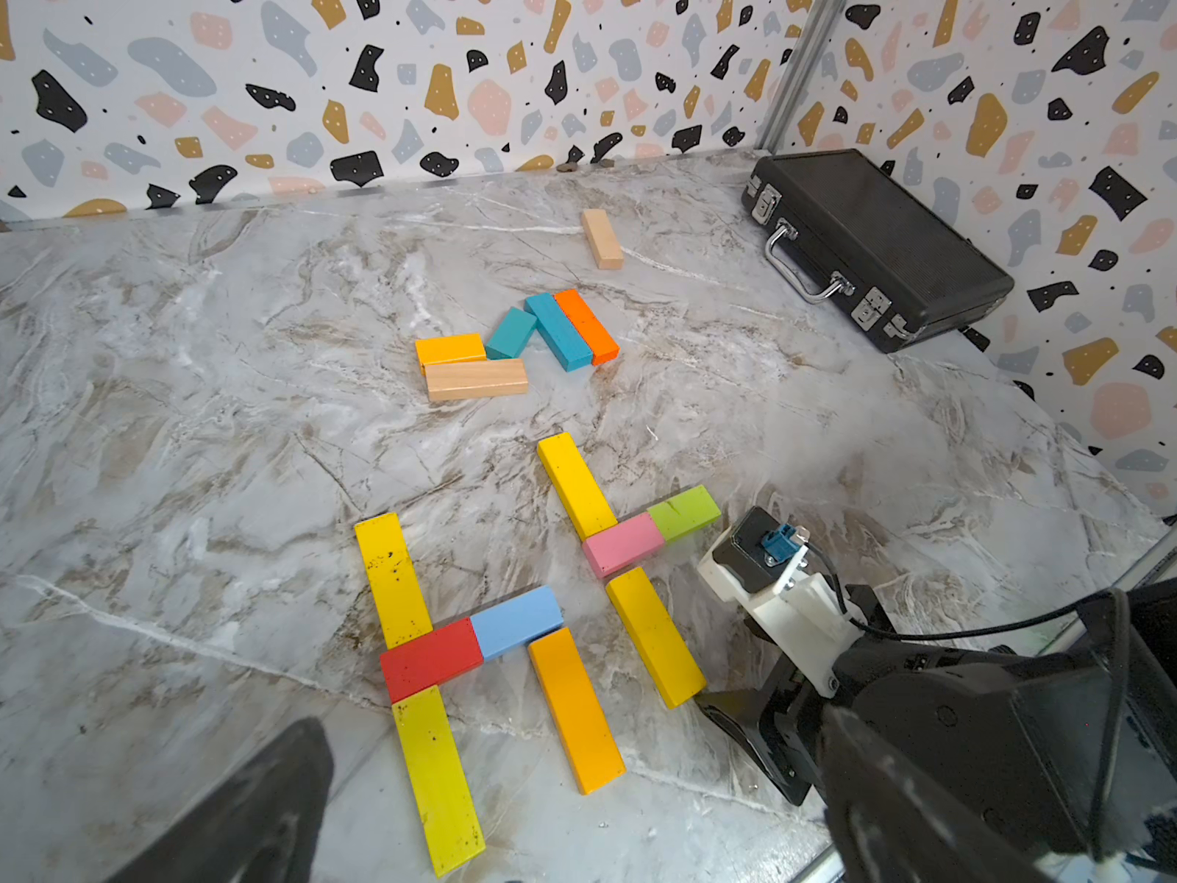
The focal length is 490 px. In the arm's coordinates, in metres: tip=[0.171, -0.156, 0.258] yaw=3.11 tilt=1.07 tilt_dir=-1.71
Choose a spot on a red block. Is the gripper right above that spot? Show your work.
Red block: pixel (441, 654)
Spot straight below the gripper: (489, 792)
Gap right in the picture ≈ -0.038 m
Gap up in the picture ≈ 0.070 m
Picture right, in the arm's axes = (cos(yaw), sin(yaw)) = (cos(3.11), sin(3.11)) = (-1.000, 0.032)
Picture up, in the arm's axes = (-sin(yaw), cos(yaw)) = (-0.032, -1.000)
Move = gap right × picture right + gap up × picture up = -0.038 × (-1.000, 0.032) + 0.070 × (-0.032, -1.000) = (0.036, -0.071) m
New position = tip + move = (0.171, -0.156) + (0.036, -0.071) = (0.207, -0.227) m
Distance to move = √(0.036² + (-0.071)²) = 0.080 m
Lined up (within 0.02 m)? 0.080 ≥ 0.02, so no
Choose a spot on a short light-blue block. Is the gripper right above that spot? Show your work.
Short light-blue block: pixel (524, 617)
Spot straight below the gripper: (489, 792)
Gap right in the picture ≈ 0.014 m
Gap up in the picture ≈ 0.094 m
Picture right, in the arm's axes = (cos(yaw), sin(yaw)) = (cos(3.11), sin(3.11)) = (-1.000, 0.032)
Picture up, in the arm's axes = (-sin(yaw), cos(yaw)) = (-0.032, -1.000)
Move = gap right × picture right + gap up × picture up = 0.014 × (-1.000, 0.032) + 0.094 × (-0.032, -1.000) = (-0.017, -0.094) m
New position = tip + move = (0.171, -0.156) + (-0.017, -0.094) = (0.154, -0.250) m
Distance to move = √((-0.017)² + (-0.094)²) = 0.096 m
Lined up (within 0.02 m)? 0.096 ≥ 0.02, so no
